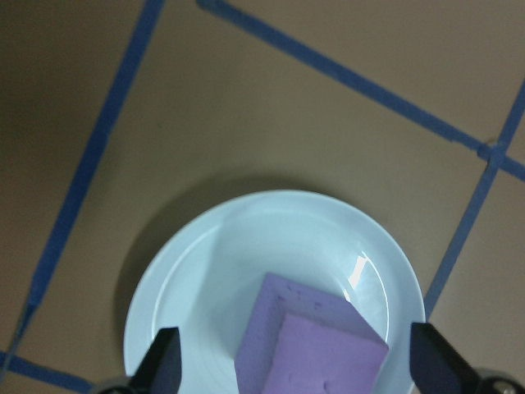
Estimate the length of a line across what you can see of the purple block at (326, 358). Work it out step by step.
Real size ≈ 8.1 cm
Edge pixels: (246, 329), (376, 377)
Size in the image = √((376 − 246)² + (377 − 329)²) = 139 px
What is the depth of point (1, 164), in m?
0.215
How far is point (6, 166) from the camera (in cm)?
21.6
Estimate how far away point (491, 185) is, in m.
0.267
